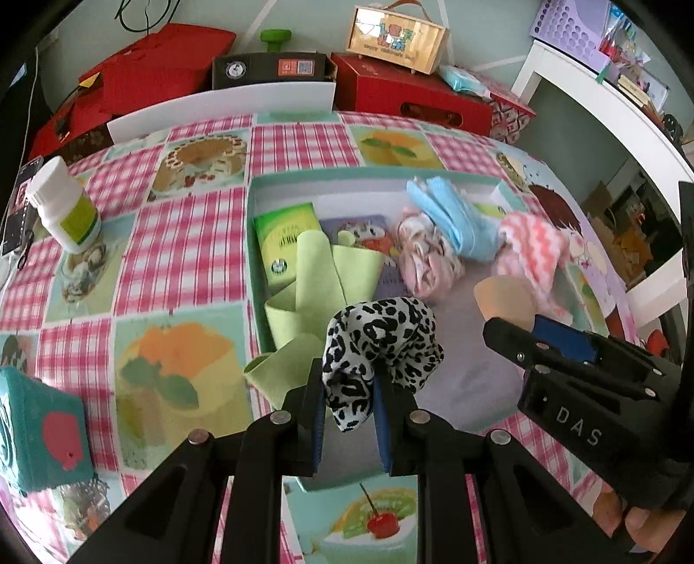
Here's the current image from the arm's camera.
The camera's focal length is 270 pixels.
If I drew a straight line from the spot at pixel column 414, row 147 to the spot at pixel column 555, row 372, how long would it be in mm? 326
If I drew a straight line from the spot at pixel column 438, row 283 to the spot at pixel column 183, row 234, how long would it be in mm? 211
If I drew a straight line from the spot at pixel column 481, row 150 to the spot at pixel column 219, row 488, how long would it be in mm? 487
Note to self: check how much farther the spot at pixel column 183, row 234 is from the camera than the spot at pixel column 219, row 488. (Unit: mm) 150
Which is further into the scene, the spot at pixel column 555, row 372 or the spot at pixel column 438, row 283? spot at pixel column 438, row 283
the spot at pixel column 481, row 150 further than 630 mm from cam
Write 1 for yes and 0 for no. 0
Guess how far the spot at pixel column 375, row 212 is from the lens. (Unit: mm) 239
So how far away from us is the spot at pixel column 414, row 147 in this picture in mm? 318
